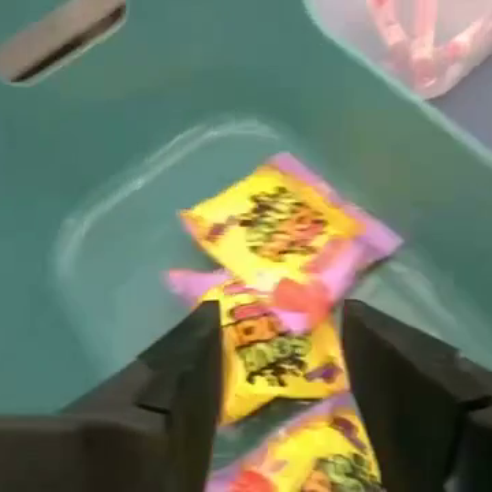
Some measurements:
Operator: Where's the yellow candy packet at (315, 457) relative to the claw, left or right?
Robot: right
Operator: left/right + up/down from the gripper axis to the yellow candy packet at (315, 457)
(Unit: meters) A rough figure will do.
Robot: right 0.02 meters / down 0.08 meters
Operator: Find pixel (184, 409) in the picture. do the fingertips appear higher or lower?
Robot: higher
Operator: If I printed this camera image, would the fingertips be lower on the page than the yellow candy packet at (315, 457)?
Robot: no
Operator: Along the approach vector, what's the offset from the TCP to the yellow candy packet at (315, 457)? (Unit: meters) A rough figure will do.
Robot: roughly 0.04 meters
